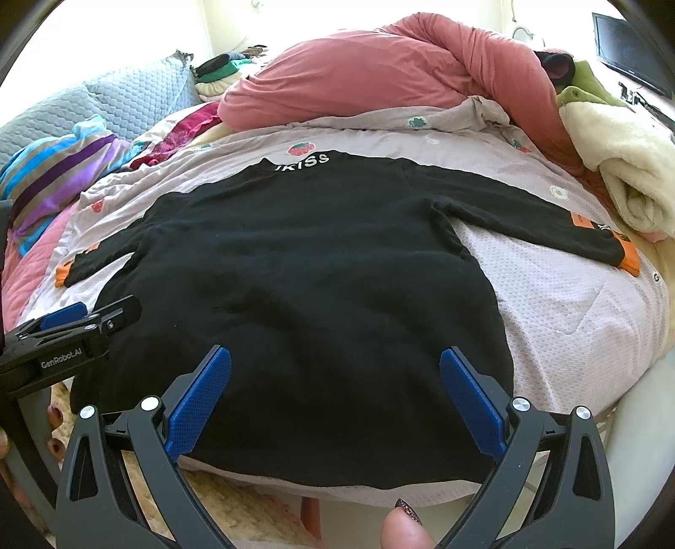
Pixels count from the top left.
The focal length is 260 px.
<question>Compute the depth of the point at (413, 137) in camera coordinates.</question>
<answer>46.9 centimeters.</answer>
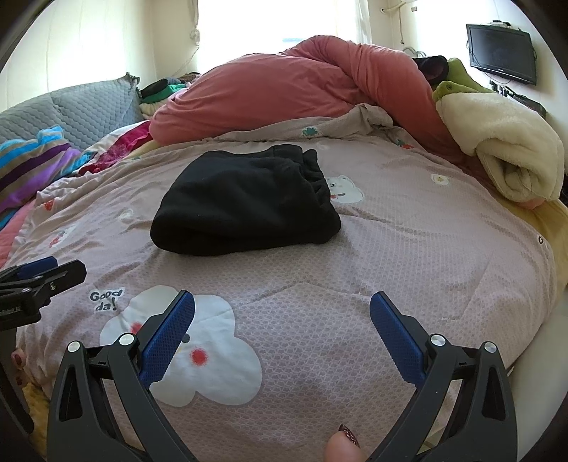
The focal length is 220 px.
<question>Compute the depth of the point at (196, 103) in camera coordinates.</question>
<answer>53.0 centimeters.</answer>
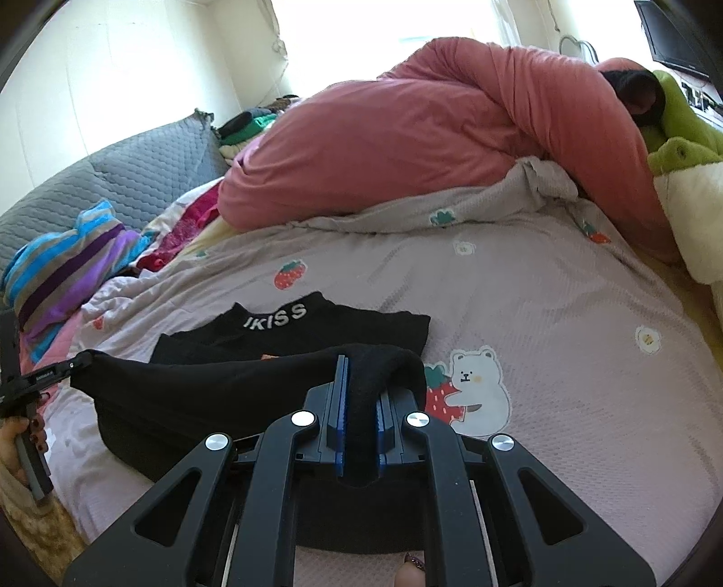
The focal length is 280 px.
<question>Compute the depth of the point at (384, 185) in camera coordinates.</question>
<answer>42.9 centimeters.</answer>
